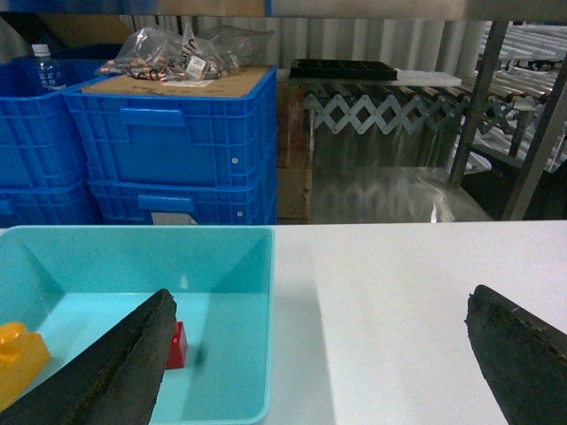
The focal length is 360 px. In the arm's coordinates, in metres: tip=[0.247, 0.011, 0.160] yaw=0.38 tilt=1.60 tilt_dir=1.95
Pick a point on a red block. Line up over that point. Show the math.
Red block: pixel (178, 346)
Going straight down, the gripper lands: below the image
Error right in the image: about -0.117 m
Error up in the image: about 0.174 m
Image right, in the arm's axes = (cos(yaw), sin(yaw)) = (cos(0.38), sin(0.38)) = (0.929, 0.371)
Image up, in the arm's axes = (-sin(yaw), cos(yaw)) = (-0.371, 0.929)
Move = error right * image right + error up * image up = -0.117 * (0.929, 0.371) + 0.174 * (-0.371, 0.929) = (-0.173, 0.118) m
Target = tip + move = (0.247, 0.011) + (-0.173, 0.118) = (0.074, 0.129) m
Length of the move = sqrt((-0.173)^2 + 0.118^2) = 0.209 m
Lined up before the move (within 0.02 m)? 0.209 >= 0.02, so no
